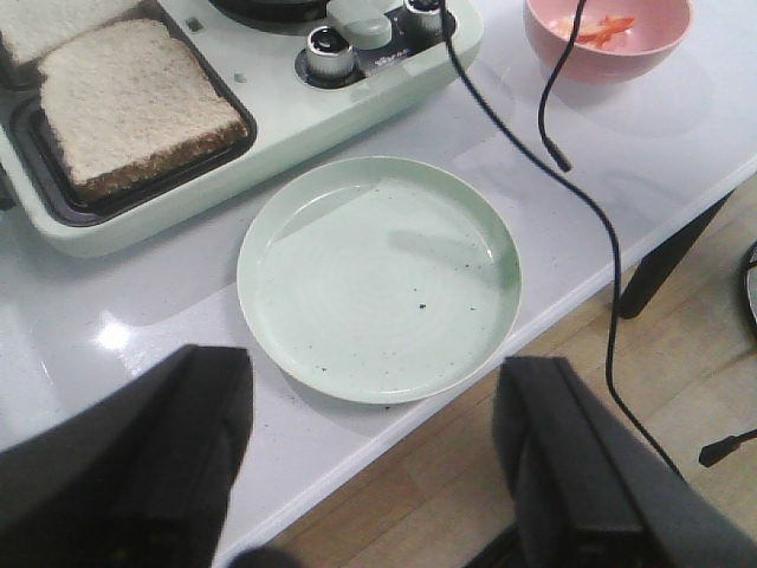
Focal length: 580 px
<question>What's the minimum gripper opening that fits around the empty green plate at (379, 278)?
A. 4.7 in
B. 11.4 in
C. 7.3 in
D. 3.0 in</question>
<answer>C</answer>
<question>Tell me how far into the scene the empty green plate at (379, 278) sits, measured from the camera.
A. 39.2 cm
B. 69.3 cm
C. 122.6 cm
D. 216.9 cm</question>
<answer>A</answer>
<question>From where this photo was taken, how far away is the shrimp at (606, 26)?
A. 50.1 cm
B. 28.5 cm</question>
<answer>A</answer>
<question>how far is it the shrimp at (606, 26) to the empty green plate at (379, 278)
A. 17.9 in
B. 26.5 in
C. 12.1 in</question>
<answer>C</answer>
